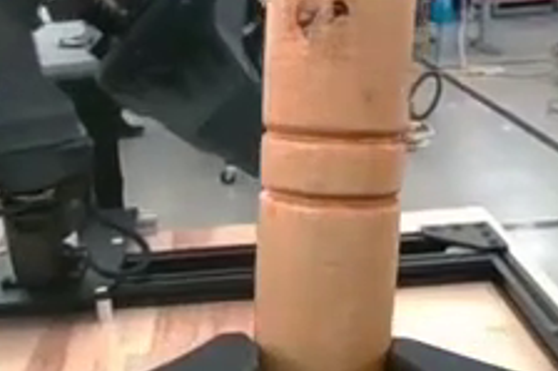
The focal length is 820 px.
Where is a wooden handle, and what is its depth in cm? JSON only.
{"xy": [337, 46], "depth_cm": 8.7}
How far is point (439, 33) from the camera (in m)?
5.48
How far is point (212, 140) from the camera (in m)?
0.30
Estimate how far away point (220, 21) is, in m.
0.28
